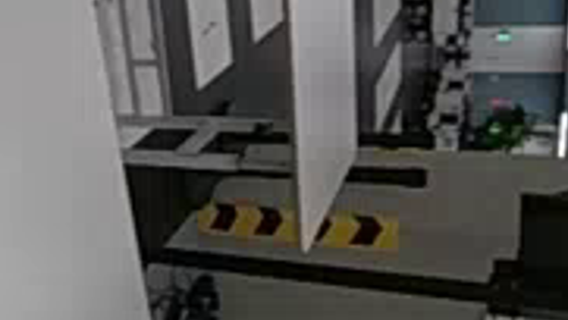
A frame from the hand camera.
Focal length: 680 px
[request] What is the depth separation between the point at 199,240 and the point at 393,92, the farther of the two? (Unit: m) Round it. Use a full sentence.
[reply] Measured from the camera, the point at 393,92 sits behind the point at 199,240 by 5.6 meters.
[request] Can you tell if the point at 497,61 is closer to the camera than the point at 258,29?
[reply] no
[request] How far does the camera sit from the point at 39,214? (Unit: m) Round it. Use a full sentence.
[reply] From where the picture was taken, the point at 39,214 is about 0.5 meters away.
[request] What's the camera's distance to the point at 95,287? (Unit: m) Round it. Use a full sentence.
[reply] From the viewpoint of this photo, the point at 95,287 is 0.6 meters away.
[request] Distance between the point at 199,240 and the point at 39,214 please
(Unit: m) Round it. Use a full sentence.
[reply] The Euclidean distance from the point at 199,240 to the point at 39,214 measures 2.3 meters.
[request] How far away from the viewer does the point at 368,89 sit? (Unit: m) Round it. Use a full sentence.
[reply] The distance between the camera and the point at 368,89 comes out to 6.6 meters.
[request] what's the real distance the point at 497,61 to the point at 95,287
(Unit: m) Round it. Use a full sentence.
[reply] The distance separating the point at 497,61 and the point at 95,287 is roughly 13.3 meters.
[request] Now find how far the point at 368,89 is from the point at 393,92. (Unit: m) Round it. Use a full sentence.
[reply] The estimated distance from the point at 368,89 to the point at 393,92 is 1.9 meters.
